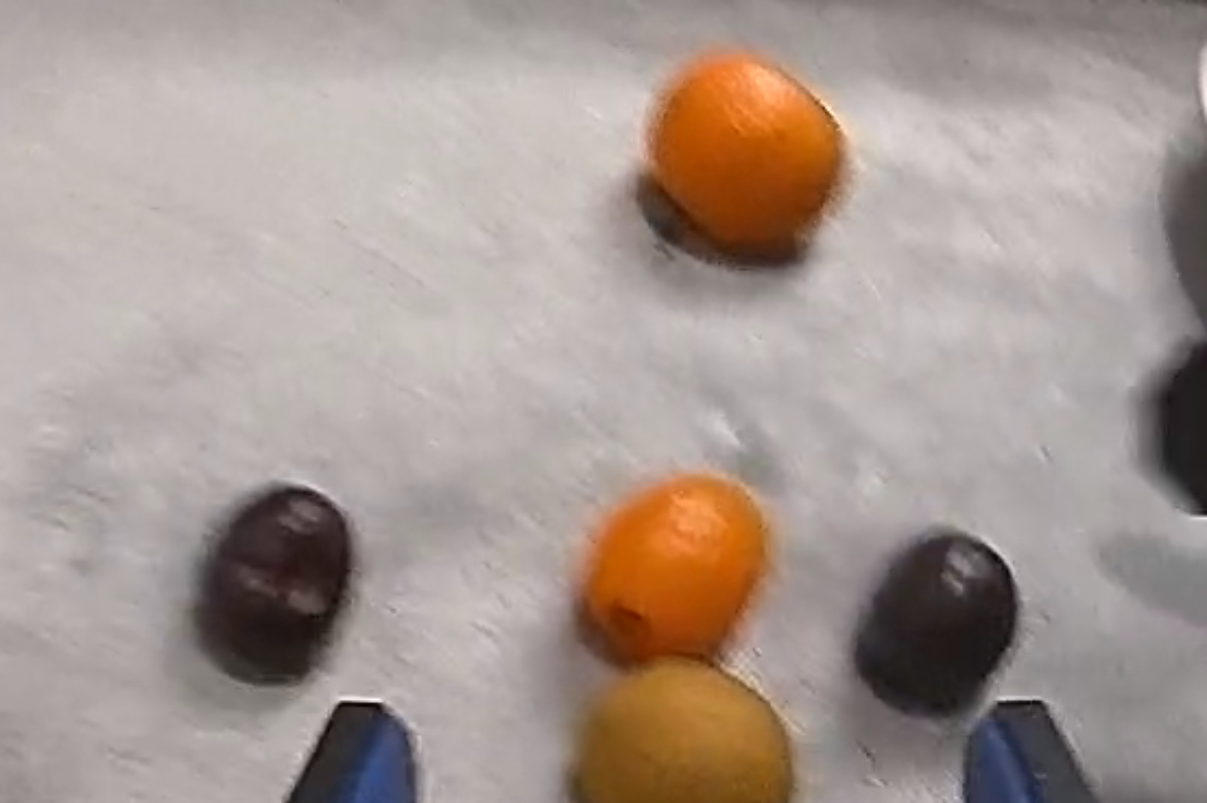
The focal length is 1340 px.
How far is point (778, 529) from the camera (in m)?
0.204
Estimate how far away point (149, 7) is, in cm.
26.0
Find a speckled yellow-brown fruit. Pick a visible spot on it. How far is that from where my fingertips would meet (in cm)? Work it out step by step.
Where the fingertips would meet: at (688, 735), depth ≈ 13.1 cm
Speckled yellow-brown fruit: at (688, 753), depth ≈ 15.5 cm
Ahead = object depth − fingertip depth = 15.5 − 13.1 = 2.4 cm
Right of the fingertips ≈ 0.0 cm
Down from the fingertips ≈ 0.9 cm
Total distance = √(ahead² + right² + down²) = √(2.4² + 0.0² + 0.9²) = 2.6 cm
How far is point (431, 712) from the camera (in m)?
0.168
